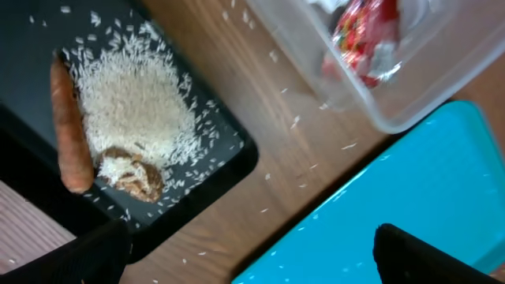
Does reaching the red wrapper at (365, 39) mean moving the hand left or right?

right

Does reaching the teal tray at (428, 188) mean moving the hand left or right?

right

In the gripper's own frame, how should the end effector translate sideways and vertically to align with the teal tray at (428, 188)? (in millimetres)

right by 245, down by 141

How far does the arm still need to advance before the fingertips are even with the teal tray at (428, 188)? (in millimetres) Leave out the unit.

219

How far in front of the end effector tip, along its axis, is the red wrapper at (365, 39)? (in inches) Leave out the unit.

8.0

